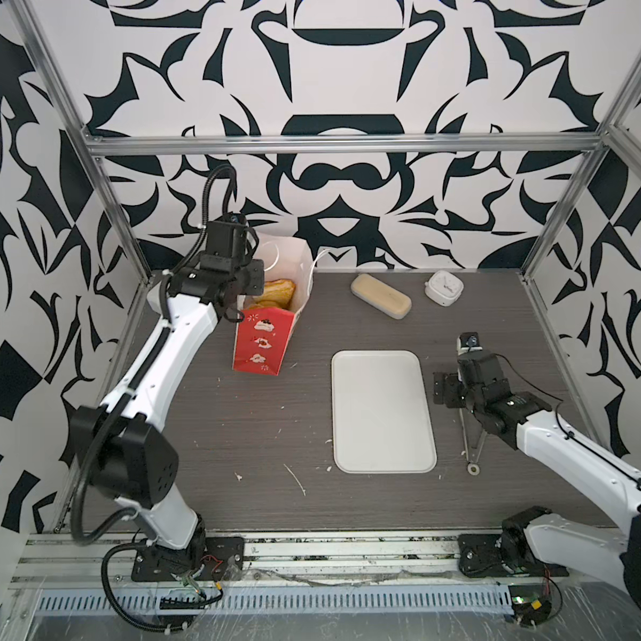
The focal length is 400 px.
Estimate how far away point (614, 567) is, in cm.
48.3
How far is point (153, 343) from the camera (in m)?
0.501
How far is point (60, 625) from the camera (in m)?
0.691
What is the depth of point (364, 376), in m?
0.992
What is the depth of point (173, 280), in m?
0.569
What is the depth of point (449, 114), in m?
0.918
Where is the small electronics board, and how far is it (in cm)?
(530, 604), 71.0 cm
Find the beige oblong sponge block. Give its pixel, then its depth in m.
(375, 294), 1.140 m
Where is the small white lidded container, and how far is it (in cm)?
(444, 288), 114.8 cm
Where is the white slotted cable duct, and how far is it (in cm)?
(372, 597), 71.5 cm
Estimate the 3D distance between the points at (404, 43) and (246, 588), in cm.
107.3
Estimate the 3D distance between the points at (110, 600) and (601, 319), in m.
1.159
